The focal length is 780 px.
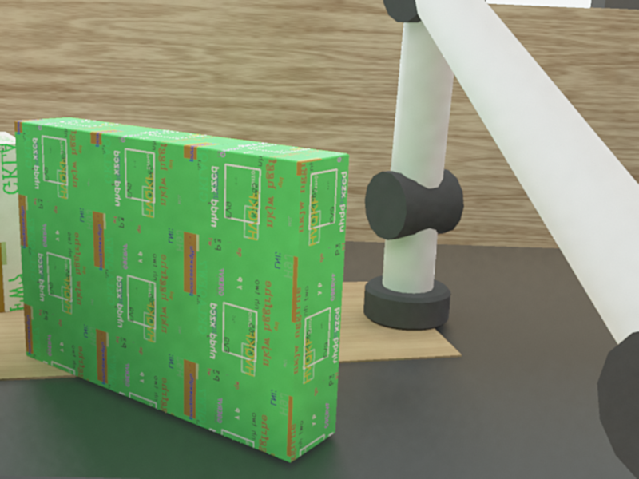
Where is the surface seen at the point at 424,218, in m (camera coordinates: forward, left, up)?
(0.761, -0.102, 0.021)

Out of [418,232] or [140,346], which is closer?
[140,346]

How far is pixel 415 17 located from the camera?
71.0 cm

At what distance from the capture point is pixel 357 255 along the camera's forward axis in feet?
3.501

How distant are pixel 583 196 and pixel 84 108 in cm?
85.6

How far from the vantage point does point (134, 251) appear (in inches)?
22.67

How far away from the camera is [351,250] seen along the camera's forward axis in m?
1.091

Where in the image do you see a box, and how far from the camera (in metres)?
(188,273), 0.548 metres

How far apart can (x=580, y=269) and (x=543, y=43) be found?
78.7 cm

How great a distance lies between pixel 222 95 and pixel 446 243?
391 millimetres

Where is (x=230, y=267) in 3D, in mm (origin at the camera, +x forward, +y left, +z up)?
(524, 60, -18)

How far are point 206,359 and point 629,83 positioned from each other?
82.6cm

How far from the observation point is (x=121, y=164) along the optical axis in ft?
1.862

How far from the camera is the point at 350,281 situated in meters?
0.945

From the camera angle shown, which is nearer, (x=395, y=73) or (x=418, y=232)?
(x=418, y=232)

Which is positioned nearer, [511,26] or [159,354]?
[159,354]

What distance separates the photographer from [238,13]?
1076 millimetres

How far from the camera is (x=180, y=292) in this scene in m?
0.556
